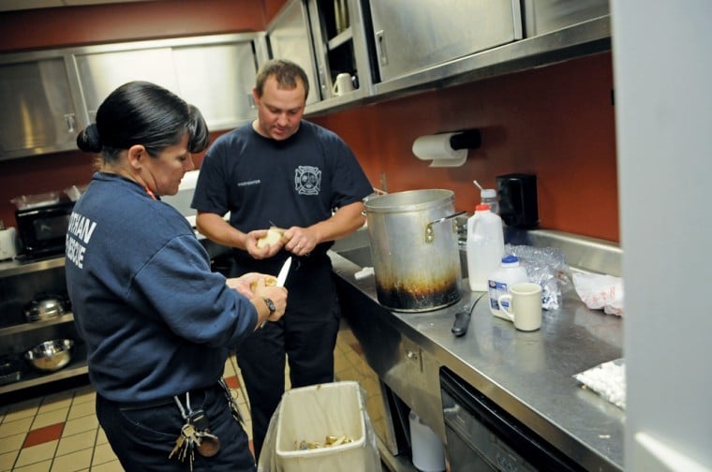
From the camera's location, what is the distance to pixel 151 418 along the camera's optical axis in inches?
48.9

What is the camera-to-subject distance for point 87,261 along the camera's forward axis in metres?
1.14

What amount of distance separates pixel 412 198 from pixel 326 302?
64cm

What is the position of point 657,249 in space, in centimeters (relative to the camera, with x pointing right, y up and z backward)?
(25, -1, -41)

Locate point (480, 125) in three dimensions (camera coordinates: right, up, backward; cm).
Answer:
(53, 47, -211)

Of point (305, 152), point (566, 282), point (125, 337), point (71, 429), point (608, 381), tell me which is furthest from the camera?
point (71, 429)

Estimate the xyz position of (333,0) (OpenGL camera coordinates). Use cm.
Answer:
(-11, 115, -243)

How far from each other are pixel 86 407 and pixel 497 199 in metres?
2.99

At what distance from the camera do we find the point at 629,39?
39 cm

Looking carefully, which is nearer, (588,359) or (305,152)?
(588,359)

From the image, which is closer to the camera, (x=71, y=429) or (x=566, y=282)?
(x=566, y=282)

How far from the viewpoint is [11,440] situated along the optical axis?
297 centimetres

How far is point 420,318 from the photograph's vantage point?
1.47 metres

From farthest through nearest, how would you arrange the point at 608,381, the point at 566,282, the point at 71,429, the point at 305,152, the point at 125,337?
the point at 71,429, the point at 305,152, the point at 566,282, the point at 125,337, the point at 608,381

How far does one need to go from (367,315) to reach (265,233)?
489 mm

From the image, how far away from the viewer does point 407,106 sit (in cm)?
268

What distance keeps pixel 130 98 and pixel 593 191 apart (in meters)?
1.37

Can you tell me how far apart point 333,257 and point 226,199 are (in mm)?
673

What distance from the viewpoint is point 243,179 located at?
198cm

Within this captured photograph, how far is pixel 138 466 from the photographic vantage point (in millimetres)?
1311

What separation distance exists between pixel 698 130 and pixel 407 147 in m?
2.44

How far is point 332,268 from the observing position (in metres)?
2.19

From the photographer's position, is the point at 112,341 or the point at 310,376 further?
the point at 310,376
